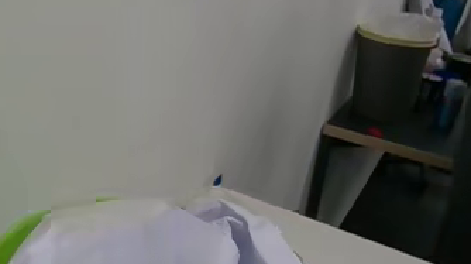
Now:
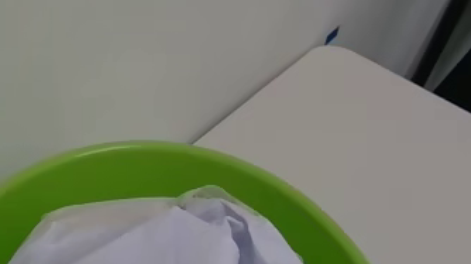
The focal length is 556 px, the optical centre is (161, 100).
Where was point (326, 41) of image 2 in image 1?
[213, 185]
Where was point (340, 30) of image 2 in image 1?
[223, 177]
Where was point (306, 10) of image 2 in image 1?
[192, 158]
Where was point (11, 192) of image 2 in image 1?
[22, 230]
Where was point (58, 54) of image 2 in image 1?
[29, 177]
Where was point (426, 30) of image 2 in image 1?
[301, 183]
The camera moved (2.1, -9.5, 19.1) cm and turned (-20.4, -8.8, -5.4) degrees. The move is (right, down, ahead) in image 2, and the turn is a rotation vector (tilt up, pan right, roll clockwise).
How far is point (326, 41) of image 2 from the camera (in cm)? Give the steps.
In image 1: (213, 185)
Lens distortion: small
Corrected for the turn = (213, 185) rotated by (20.4, 8.8, 5.4) degrees = (304, -7)
Shift in y = -7 - 41 = -48 px
Pixels from centre = -7 - 100 = -107 px
Depth = (focal length * move down - pixels from centre * move ahead) / shift = (556 * (-9.5) - (-107) * 19.1) / (-48) = (-5282 - (-2043.7)) / (-48) = -3238.3 / (-48) = 67.5 cm
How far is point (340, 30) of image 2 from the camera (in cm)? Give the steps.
In image 1: (223, 177)
Lens distortion: small
Corrected for the turn = (223, 177) rotated by (20.4, 8.8, 5.4) degrees = (316, -14)
Shift in y = -14 - 30 = -44 px
Pixels from centre = -14 - 100 = -114 px
Depth = (focal length * move down - pixels from centre * move ahead) / shift = (556 * (-9.5) - (-114) * 19.1) / (-44) = (-5282 - (-2177.4)) / (-44) = -3104.6 / (-44) = 70.6 cm
